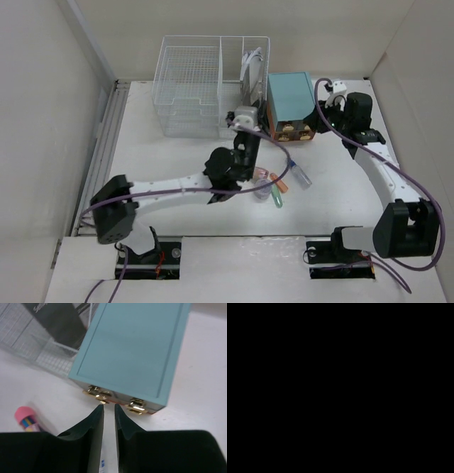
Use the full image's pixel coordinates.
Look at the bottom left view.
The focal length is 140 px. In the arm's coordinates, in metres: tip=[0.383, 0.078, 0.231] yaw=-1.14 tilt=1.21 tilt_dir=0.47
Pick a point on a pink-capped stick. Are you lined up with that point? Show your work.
Pink-capped stick: at (25, 416)
Going straight down, the gripper lands at: (122, 424)
Error right in the picture ≈ -0.233 m
Error up in the picture ≈ 0.019 m
Picture right, in the arm's axes = (cos(yaw), sin(yaw)) = (cos(-1.14), sin(-1.14)) = (0.418, -0.909)
Picture up, in the arm's axes = (-sin(yaw), cos(yaw)) = (0.909, 0.418)
Move = error right × picture right + error up × picture up = -0.233 × (0.418, -0.909) + 0.019 × (0.909, 0.418) = (-0.080, 0.220) m
Target = tip + move = (0.383, 0.078) + (-0.080, 0.220) = (0.303, 0.298) m
Distance to move = √((-0.080)² + 0.220²) = 0.234 m
Lined up (within 0.02 m)? 0.234 ≥ 0.02, so no
